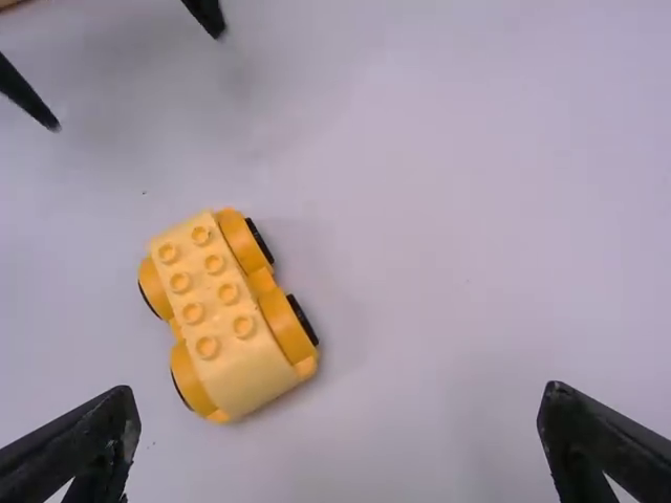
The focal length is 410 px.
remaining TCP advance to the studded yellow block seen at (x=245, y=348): 0.059 metres.
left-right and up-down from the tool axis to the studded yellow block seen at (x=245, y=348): 0.037 metres left and 0.030 metres down.
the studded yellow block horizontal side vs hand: Left.
